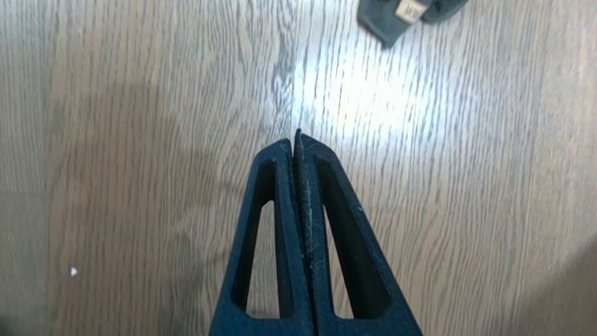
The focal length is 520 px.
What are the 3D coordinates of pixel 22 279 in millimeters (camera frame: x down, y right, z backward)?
(119, -297, -523)

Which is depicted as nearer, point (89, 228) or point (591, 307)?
point (89, 228)

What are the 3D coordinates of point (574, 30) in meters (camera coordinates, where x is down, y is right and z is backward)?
(-0.140, 0.278, -0.547)

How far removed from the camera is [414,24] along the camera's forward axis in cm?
52.9

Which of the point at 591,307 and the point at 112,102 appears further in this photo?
the point at 591,307

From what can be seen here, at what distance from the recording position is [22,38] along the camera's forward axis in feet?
1.624

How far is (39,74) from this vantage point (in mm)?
500

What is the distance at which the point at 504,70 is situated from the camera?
54.4cm

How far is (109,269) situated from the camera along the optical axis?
1.734 feet

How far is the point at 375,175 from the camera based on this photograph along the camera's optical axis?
0.543m

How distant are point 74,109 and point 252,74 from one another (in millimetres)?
185

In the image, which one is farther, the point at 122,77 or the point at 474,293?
the point at 474,293

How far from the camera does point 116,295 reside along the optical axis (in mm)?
532

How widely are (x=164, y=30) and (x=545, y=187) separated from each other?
0.426 metres

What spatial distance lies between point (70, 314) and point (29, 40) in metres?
0.290

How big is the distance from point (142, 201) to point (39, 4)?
8.77 inches

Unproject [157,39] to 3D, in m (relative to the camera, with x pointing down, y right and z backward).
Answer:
(-0.129, -0.143, -0.506)

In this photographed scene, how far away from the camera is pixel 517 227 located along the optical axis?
1.852ft

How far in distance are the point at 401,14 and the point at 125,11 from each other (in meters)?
0.270

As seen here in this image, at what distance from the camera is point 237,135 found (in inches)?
20.62
